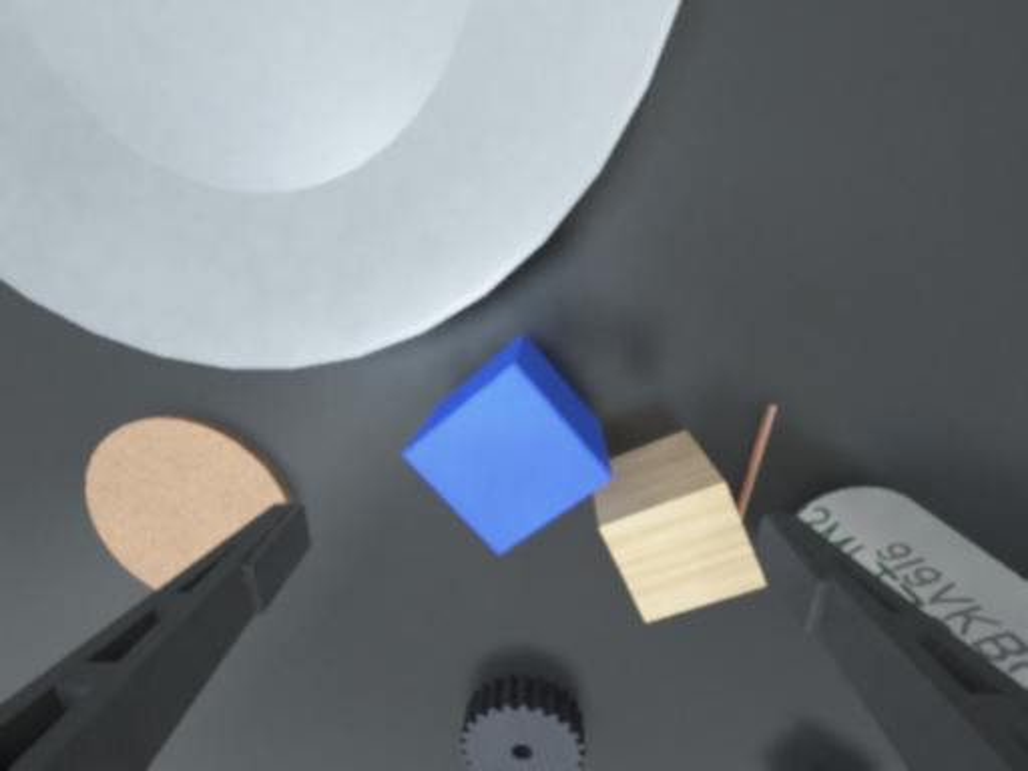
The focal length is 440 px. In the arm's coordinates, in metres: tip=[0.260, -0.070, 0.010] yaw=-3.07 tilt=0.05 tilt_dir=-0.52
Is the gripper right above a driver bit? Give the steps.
Driver bit: at (755, 458)
Going straight down, the gripper lands at: (534, 470)
Gap right in the image ≈ 0.077 m
Gap up in the image ≈ -0.014 m (measured parallel to the ground, though from here the point appears above the landing spot)
Image right, in the arm's axes = (cos(yaw), sin(yaw)) = (cos(-3.07), sin(-3.07)) = (-0.997, -0.072)
Image up, in the arm's axes = (-sin(yaw), cos(yaw)) = (0.072, -0.997)
Move = gap right · image right + gap up · image up = 0.077 · (-0.997, -0.072) + (-0.014) · (0.072, -0.997) = (-0.078, 0.008) m
Target = tip + move = (0.260, -0.070) + (-0.078, 0.008) = (0.182, -0.062) m
Distance to move = √((-0.078)² + 0.008²) = 0.078 m
Lined up (within 0.02 m)? 0.078 ≥ 0.02, so no
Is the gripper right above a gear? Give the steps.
Gear: at (523, 721)
Going straight down, the gripper lands at: (534, 470)
Gap right in the image ≈ -0.005 m
Gap up in the image ≈ -0.134 m
Image right, in the arm's axes = (cos(yaw), sin(yaw)) = (cos(-3.07), sin(-3.07)) = (-0.997, -0.072)
Image up, in the arm's axes = (-sin(yaw), cos(yaw)) = (0.072, -0.997)
Move = gap right · image right + gap up · image up = -0.005 · (-0.997, -0.072) + (-0.134) · (0.072, -0.997) = (-0.005, 0.134) m
Target = tip + move = (0.260, -0.070) + (-0.005, 0.134) = (0.255, 0.064) m
Distance to move = √((-0.005)² + 0.134²) = 0.134 m
Lined up (within 0.02 m)? 0.134 ≥ 0.02, so no
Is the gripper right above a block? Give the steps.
Block: at (512, 446)
Going straight down, the gripper lands at: (534, 470)
Gap right in the image ≈ -0.007 m
Gap up in the image ≈ 0.006 m
Image right, in the arm's axes = (cos(yaw), sin(yaw)) = (cos(-3.07), sin(-3.07)) = (-0.997, -0.072)
Image up, in the arm's axes = (-sin(yaw), cos(yaw)) = (0.072, -0.997)
Move = gap right · image right + gap up · image up = -0.007 · (-0.997, -0.072) + 0.006 · (0.072, -0.997) = (0.007, -0.005) m
Target = tip + move = (0.260, -0.070) + (0.007, -0.005) = (0.267, -0.075) m
Distance to move = √(0.007² + (-0.005)²) = 0.009 m
Lined up (within 0.02 m)? 0.009 < 0.02, so yes
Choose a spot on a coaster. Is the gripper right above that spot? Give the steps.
Coaster: at (175, 492)
Going straight down, the gripper lands at: (534, 470)
Gap right in the image ≈ -0.149 m
Gap up in the image ≈ -0.036 m
Image right, in the arm's axes = (cos(yaw), sin(yaw)) = (cos(-3.07), sin(-3.07)) = (-0.997, -0.072)
Image up, in the arm's axes = (-sin(yaw), cos(yaw)) = (0.072, -0.997)
Move = gap right · image right + gap up · image up = -0.149 · (-0.997, -0.072) + (-0.036) · (0.072, -0.997) = (0.146, 0.047) m
Target = tip + move = (0.260, -0.070) + (0.146, 0.047) = (0.406, -0.023) m
Distance to move = √(0.146² + 0.047²) = 0.153 m
Lined up (within 0.02 m)? 0.153 ≥ 0.02, so no
